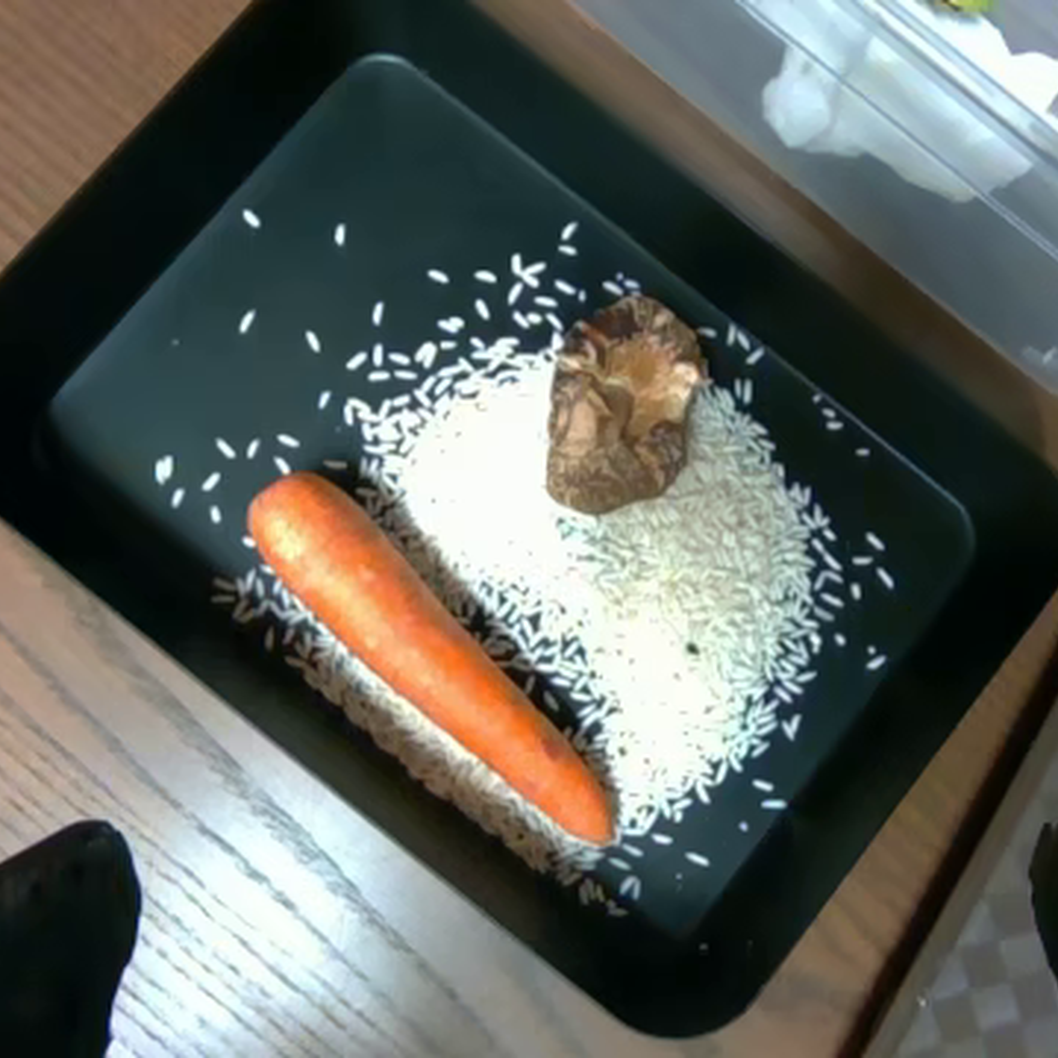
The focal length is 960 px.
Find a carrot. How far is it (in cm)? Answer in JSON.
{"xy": [324, 545], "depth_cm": 25.2}
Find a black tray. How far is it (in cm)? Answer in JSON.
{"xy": [362, 116], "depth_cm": 29.6}
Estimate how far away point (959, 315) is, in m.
0.299
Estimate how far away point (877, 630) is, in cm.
28.9
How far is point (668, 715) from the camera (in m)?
0.283
